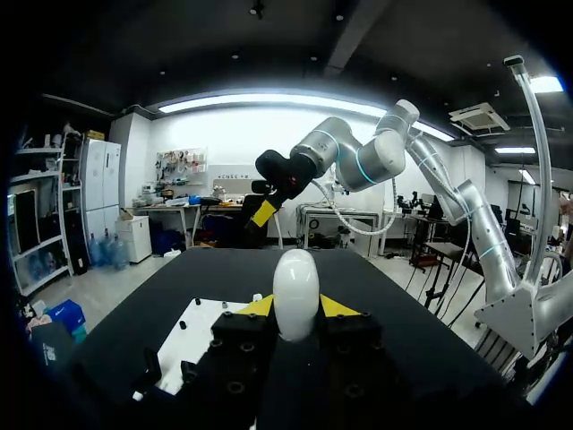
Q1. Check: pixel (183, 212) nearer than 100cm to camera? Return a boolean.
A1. false

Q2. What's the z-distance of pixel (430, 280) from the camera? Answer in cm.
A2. 194

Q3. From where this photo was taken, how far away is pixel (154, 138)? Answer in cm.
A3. 264

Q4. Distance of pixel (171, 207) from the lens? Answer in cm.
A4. 235

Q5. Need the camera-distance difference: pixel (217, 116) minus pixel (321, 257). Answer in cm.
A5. 210

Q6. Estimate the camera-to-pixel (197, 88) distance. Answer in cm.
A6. 229

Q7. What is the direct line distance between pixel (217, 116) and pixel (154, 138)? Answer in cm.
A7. 144

